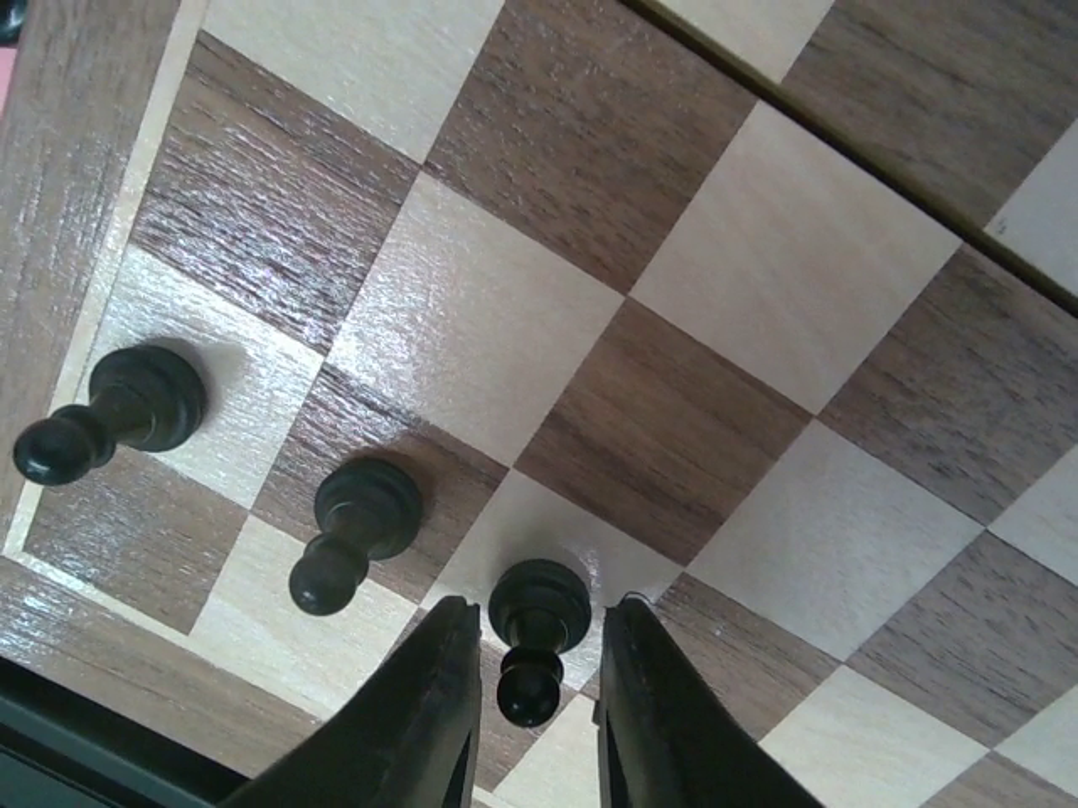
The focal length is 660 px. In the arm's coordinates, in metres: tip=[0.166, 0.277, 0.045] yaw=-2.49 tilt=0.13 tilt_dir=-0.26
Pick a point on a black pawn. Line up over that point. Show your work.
Black pawn: pixel (147, 396)
Spot straight below the gripper: (547, 636)
Error right in the picture ≈ -0.055 m
Error up in the picture ≈ 0.035 m
Picture right, in the arm's axes = (cos(yaw), sin(yaw)) = (cos(-2.49), sin(-2.49)) = (-0.795, -0.606)
Picture up, in the arm's axes = (-sin(yaw), cos(yaw)) = (0.606, -0.795)
Move = error right × picture right + error up × picture up = -0.055 × (-0.795, -0.606) + 0.035 × (0.606, -0.795) = (0.065, 0.006) m
Goal = tip + move = (0.166, 0.277) + (0.065, 0.006) = (0.231, 0.283) m
Distance to move = √(0.065² + 0.006²) = 0.065 m
Already lined up (within 0.02 m)? 0.065 ≥ 0.02, so no
